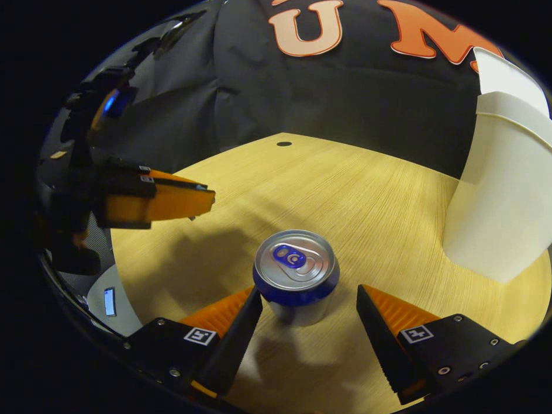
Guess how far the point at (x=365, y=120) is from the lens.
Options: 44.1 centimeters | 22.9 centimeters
44.1 centimeters
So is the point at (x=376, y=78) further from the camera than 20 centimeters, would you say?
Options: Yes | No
Yes
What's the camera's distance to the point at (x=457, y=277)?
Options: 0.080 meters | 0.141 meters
0.141 meters
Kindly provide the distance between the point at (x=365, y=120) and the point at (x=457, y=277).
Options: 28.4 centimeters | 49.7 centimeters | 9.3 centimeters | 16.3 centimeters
49.7 centimeters
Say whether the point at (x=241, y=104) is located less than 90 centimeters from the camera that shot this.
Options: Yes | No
Yes
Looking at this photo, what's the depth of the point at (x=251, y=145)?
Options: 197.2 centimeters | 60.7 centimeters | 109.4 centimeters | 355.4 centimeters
60.7 centimeters
